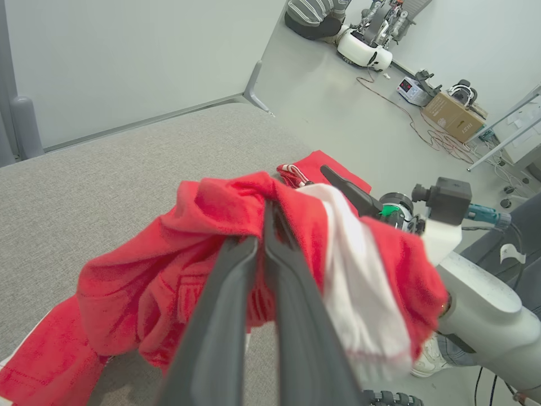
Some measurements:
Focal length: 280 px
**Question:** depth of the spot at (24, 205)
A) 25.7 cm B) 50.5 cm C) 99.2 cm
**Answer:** A) 25.7 cm

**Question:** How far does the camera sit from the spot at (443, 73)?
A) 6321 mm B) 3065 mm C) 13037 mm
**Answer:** B) 3065 mm

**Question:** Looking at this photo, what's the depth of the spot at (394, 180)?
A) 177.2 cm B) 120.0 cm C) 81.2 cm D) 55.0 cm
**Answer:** A) 177.2 cm

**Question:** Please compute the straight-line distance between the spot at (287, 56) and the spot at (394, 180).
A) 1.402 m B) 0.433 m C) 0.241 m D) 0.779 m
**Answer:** A) 1.402 m

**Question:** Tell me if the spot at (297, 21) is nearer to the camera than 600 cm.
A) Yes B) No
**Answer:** A) Yes

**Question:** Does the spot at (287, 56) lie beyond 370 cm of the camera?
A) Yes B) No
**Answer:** B) No

